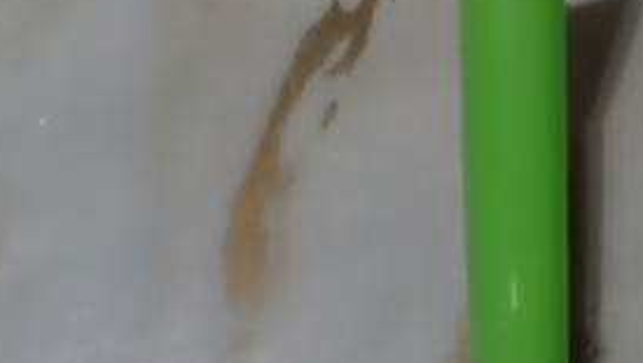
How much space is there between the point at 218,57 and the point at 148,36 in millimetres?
23

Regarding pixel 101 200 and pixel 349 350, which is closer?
pixel 349 350

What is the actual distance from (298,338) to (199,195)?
50mm

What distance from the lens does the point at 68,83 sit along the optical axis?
12.39 inches

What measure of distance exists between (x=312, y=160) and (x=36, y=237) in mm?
81

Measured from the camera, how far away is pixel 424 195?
0.293 metres

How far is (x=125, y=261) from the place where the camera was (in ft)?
0.973

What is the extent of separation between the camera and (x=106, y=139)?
0.308m

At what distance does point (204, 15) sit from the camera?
317 mm

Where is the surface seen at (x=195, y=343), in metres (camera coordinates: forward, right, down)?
(0.288, -0.034, 0.044)

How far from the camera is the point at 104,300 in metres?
0.294

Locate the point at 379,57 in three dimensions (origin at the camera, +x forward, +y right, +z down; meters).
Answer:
(0.307, 0.017, -0.036)

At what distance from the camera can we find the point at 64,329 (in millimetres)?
293

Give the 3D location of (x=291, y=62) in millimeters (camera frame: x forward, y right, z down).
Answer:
(309, -9, -35)

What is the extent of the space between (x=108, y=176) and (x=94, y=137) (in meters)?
0.013

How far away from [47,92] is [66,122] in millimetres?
12

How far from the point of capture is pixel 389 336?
0.927 feet

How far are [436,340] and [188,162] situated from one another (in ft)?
0.284

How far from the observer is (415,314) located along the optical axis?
0.930 ft
